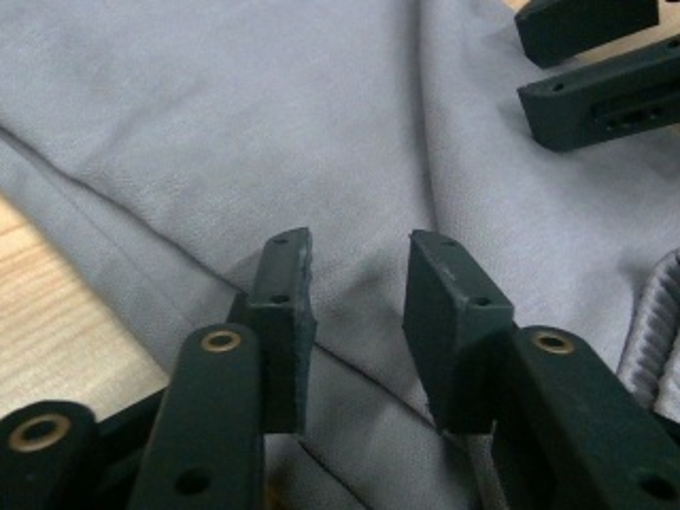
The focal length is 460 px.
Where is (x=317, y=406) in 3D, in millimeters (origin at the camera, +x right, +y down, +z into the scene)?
(-4, 29, 88)

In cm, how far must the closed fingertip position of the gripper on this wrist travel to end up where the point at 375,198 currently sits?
2.3

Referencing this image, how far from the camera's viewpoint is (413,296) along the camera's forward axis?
9.1 centimetres

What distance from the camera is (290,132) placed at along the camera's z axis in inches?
5.00

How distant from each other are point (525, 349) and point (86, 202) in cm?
9.4

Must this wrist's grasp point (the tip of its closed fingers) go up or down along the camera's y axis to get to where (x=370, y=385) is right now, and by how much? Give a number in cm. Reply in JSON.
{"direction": "down", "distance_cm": 1.8}

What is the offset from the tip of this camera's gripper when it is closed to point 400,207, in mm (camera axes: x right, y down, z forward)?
(11, -20, 3)

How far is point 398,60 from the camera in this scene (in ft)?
0.515

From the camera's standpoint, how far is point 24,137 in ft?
0.387

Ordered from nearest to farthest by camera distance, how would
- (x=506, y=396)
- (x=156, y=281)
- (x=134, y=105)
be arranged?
(x=506, y=396), (x=156, y=281), (x=134, y=105)

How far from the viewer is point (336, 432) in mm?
86

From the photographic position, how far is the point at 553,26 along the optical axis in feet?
0.521

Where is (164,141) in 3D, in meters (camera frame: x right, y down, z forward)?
(-0.044, -0.029, 0.114)

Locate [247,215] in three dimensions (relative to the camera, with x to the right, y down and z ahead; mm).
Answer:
(-21, -9, 106)

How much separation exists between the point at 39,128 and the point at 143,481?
11.1 centimetres

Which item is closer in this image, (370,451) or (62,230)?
(370,451)

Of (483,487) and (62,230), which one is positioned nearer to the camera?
(483,487)

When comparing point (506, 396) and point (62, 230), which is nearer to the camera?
point (506, 396)

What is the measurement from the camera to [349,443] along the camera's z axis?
85mm

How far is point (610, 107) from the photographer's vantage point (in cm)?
13.0

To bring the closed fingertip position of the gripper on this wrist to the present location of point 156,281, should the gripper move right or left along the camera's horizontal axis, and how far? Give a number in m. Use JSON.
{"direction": "left", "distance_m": 0.042}

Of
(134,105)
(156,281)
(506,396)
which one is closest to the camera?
(506,396)

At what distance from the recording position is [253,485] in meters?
0.047

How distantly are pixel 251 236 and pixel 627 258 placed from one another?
0.090 meters

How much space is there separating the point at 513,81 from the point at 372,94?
0.170 ft

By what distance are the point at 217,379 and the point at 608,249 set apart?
9.9 centimetres

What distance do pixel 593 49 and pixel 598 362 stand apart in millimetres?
153
